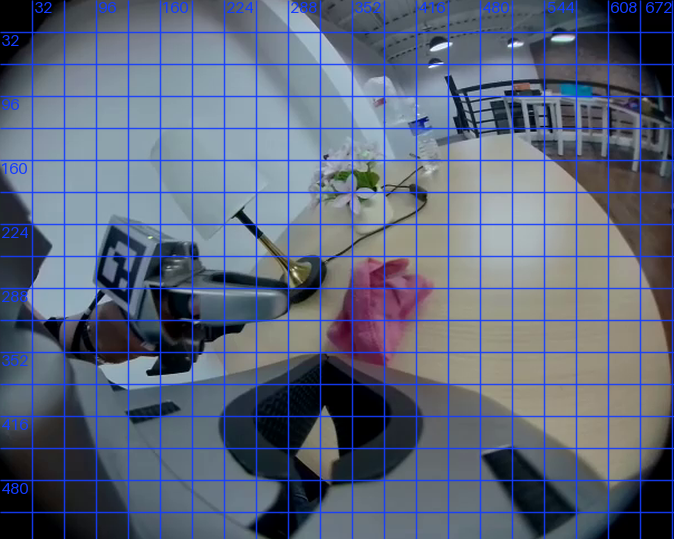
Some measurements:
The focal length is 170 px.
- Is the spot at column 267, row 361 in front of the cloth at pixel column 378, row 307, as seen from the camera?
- no
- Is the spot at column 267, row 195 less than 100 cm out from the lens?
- yes
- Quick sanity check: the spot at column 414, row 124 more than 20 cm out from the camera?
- yes
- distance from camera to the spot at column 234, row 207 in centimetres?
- 20.6 cm
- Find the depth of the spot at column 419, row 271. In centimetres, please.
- 25.3 cm
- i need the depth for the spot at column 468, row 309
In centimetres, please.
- 17.6 cm
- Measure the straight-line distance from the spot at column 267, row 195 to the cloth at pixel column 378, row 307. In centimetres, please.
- 75.2 cm
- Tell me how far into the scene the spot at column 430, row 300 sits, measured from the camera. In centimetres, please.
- 21.2 cm
